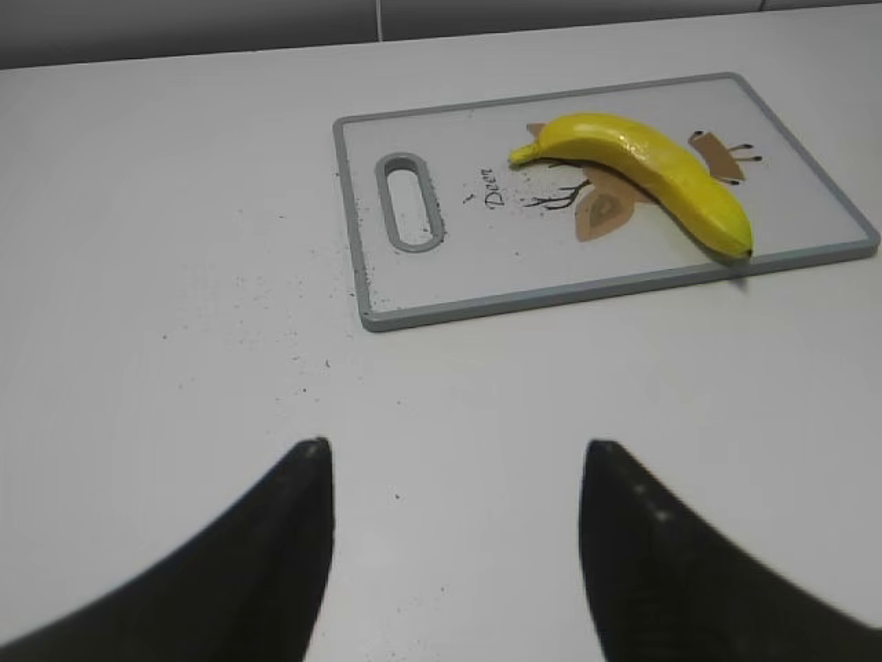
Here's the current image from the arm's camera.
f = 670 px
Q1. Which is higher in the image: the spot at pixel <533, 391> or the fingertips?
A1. the spot at pixel <533, 391>

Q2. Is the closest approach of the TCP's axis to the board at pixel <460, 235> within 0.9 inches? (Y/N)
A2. N

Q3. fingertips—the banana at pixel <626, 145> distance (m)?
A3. 0.418

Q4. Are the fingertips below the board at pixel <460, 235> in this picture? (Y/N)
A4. Y

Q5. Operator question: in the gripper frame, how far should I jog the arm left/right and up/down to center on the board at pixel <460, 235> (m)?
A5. right by 0.007 and down by 0.044

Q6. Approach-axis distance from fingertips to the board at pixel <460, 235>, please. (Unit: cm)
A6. 36.0

